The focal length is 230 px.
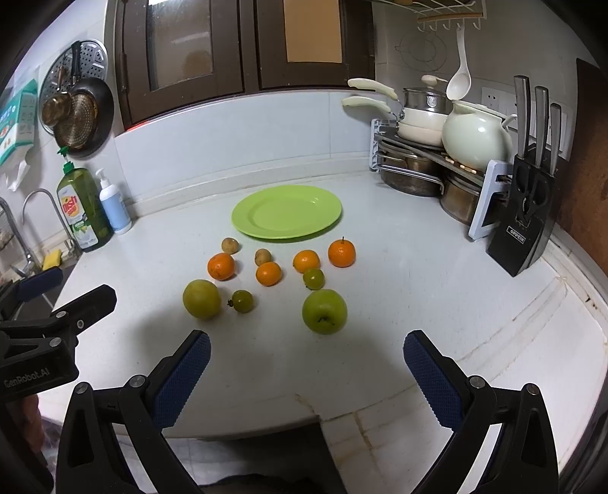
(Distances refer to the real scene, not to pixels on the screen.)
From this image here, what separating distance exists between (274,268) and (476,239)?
1.333ft

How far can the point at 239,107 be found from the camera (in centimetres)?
47.8

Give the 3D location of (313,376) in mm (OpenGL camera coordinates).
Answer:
(6, -121, -223)

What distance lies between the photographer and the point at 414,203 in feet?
1.665

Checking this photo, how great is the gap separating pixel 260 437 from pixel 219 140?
0.619 meters

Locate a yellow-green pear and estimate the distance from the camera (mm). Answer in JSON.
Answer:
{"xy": [201, 298], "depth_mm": 259}

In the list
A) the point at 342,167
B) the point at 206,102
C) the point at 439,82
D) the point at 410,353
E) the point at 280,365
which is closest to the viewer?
the point at 410,353

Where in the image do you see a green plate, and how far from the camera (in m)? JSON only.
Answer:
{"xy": [323, 212], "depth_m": 0.458}

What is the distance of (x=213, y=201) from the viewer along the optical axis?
56.0 centimetres

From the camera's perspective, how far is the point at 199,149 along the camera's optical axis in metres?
0.514

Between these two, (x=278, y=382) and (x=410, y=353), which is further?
(x=278, y=382)

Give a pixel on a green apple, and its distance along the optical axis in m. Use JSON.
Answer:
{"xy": [324, 311], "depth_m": 0.240}

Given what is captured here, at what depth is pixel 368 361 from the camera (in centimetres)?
23.2

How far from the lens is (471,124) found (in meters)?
0.290

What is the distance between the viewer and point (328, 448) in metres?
0.167

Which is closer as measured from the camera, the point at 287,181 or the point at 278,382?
the point at 278,382

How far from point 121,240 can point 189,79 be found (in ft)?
1.531

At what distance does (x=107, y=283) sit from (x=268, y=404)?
398mm

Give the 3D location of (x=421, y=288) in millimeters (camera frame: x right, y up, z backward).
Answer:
(165, -40, -307)

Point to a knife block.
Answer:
[528,212]

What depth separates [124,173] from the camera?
467mm
